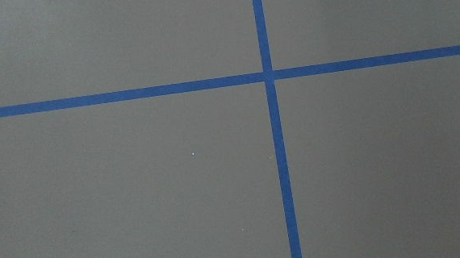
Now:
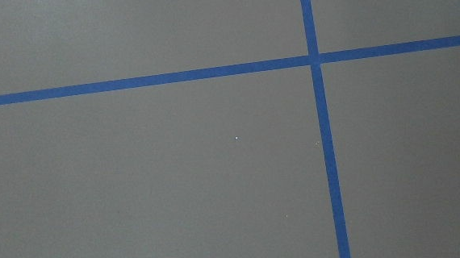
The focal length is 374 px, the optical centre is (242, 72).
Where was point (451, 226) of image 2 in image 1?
[396, 233]
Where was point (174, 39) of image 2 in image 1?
[131, 56]
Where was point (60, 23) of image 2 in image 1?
[13, 41]
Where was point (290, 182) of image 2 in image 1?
[245, 196]
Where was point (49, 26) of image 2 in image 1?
[1, 43]
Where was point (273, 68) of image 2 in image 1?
[228, 85]
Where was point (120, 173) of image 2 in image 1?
[75, 192]
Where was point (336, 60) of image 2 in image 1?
[288, 76]
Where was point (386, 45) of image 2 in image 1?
[336, 62]
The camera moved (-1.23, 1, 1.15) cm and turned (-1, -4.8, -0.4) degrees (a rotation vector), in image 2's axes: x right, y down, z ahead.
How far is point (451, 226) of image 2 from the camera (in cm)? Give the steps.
Match in image 1: (396, 233)
Lens distortion: small
Without the rotation = (396, 233) rotated by (1, 4.8, 0.4) degrees = (432, 233)
Disparity in x = 432 - 451 = -19 px
Pixels from centre = 432 - 242 = 190 px
Depth = (focal length · move right - pixels from centre · move ahead) / disparity = (374 · (-1.23) - 190 · 1.15) / (-19) = (-460.02 - 218.5) / (-19) = -678.52 / (-19) = 35.7 cm
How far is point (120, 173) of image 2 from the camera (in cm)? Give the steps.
Match in image 1: (75, 192)
Lens distortion: small
Without the rotation = (75, 192) rotated by (1, 4.8, 0.4) degrees = (111, 180)
Disparity in x = 111 - 120 = -9 px, too small to triangulate
Depth ≈ 37.1 cm
